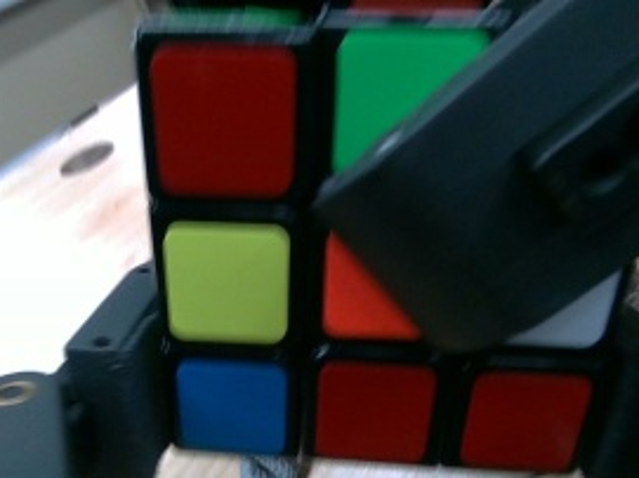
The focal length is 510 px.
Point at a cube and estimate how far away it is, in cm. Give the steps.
Pixel: (229, 283)
Edge pixels: (166, 283), (288, 283)
Apparent span = 288 − 166 = 122 px
Real span ≈ 1.8 cm
Distance from the camera = focal length × real span / apparent span = 510 × 1.8 / 122 = 7.5 cm
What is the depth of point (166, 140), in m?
0.07
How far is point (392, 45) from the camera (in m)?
0.06
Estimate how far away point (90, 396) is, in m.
0.07
